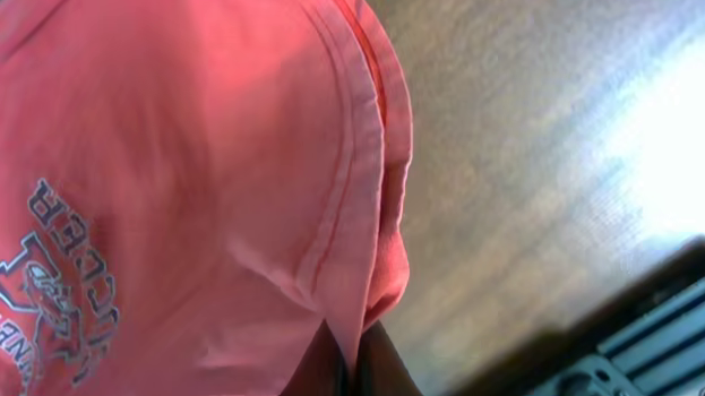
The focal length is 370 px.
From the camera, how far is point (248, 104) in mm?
282
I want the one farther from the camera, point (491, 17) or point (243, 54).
point (243, 54)
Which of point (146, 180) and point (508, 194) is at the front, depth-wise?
point (508, 194)
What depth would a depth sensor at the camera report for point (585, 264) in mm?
258
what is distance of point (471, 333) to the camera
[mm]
291
